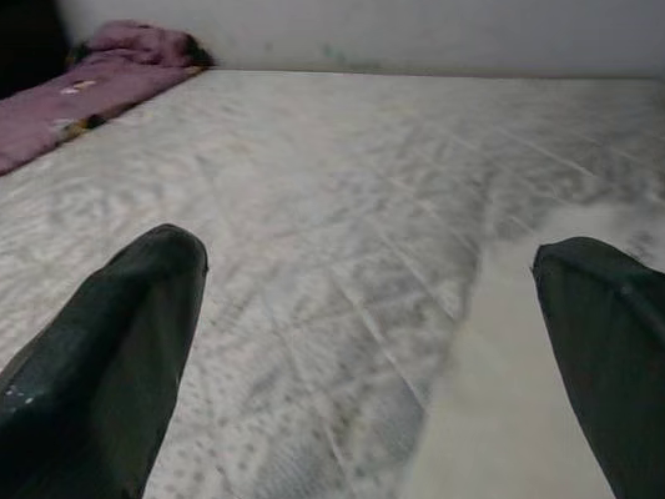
From the viewpoint of this photo, the spot at (353,160) is 934 millimetres away.
From the viewpoint of this photo, the spot at (321,267) is 689 millimetres away.
From the viewpoint of this photo, the spot at (658,161) is 821 millimetres away.
From the viewpoint of this photo, the spot at (658,9) is 1016 millimetres away.
From the viewpoint of this photo, the spot at (107,162) is 1051 millimetres away.
From the viewpoint of this photo, the spot at (298,428) is 493 millimetres away.
The z-distance from the camera to the spot at (241,235) is 768 millimetres.
